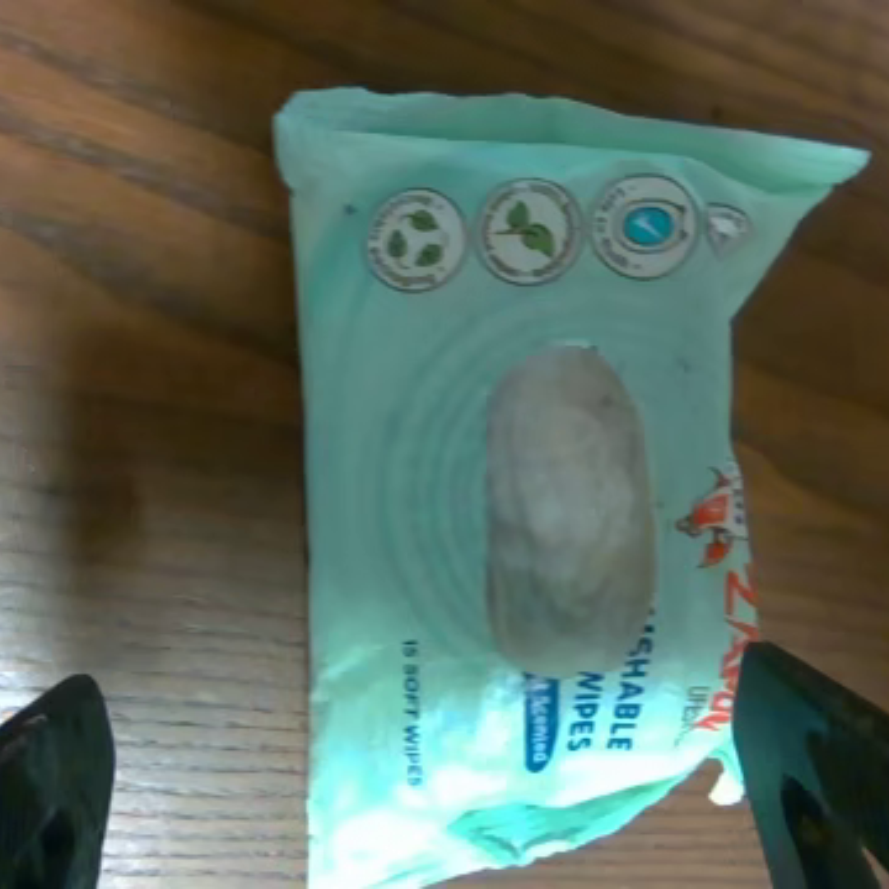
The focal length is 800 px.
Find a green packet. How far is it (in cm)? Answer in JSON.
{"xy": [519, 225], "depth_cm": 10.8}
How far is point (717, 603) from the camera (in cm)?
11.0
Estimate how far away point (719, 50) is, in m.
0.152
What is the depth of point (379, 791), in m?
0.116
